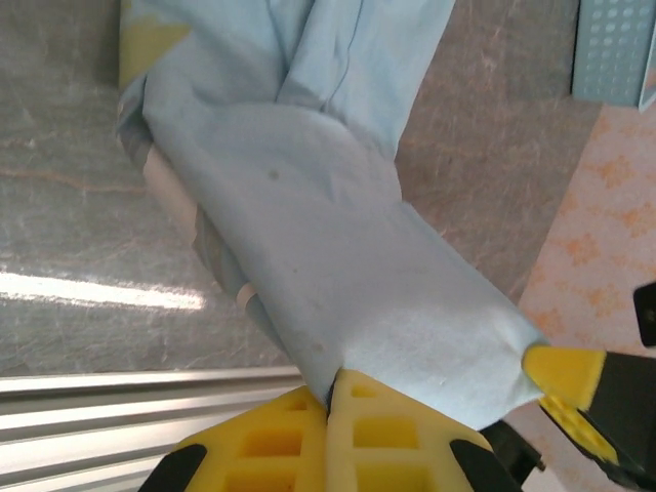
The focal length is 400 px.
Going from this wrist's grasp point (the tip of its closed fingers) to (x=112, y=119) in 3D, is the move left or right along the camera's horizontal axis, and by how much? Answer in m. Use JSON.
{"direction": "left", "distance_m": 0.110}

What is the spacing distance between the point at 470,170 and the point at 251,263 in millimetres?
384

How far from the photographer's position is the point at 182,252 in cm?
25.5

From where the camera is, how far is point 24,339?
21.3cm

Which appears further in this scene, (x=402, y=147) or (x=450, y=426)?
(x=402, y=147)

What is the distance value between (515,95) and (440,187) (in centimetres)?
15.1

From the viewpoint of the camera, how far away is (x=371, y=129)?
0.955 feet

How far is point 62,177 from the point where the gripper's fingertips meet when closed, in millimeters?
183

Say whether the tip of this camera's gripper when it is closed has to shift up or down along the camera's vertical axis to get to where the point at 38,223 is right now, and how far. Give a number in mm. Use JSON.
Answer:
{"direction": "up", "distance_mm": 46}

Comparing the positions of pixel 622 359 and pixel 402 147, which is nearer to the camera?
pixel 622 359

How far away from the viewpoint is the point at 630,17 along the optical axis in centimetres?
44.7

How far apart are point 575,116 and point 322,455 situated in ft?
2.208

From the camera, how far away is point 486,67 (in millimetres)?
400

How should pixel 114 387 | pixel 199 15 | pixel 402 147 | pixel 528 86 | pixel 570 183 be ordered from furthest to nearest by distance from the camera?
pixel 570 183 > pixel 528 86 > pixel 402 147 > pixel 114 387 > pixel 199 15

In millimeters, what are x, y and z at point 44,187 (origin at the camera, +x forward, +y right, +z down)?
(196, -137, -29)

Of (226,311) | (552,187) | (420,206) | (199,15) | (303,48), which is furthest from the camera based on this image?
(552,187)

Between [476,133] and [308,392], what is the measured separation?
1.344 feet

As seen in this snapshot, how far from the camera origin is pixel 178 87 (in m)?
0.195

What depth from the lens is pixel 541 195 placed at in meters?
0.592

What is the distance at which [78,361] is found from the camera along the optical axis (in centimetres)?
23.5

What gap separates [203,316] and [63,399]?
0.306 feet

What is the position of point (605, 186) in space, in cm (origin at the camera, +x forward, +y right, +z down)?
(68.2, 48.2, -10.4)

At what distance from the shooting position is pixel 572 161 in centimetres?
62.8

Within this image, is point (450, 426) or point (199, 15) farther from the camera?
point (199, 15)

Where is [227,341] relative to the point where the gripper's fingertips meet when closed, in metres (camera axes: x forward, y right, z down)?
(0.208, -0.073, 0.036)

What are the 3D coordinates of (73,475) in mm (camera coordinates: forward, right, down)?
(254, -159, 145)

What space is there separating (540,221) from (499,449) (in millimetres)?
356
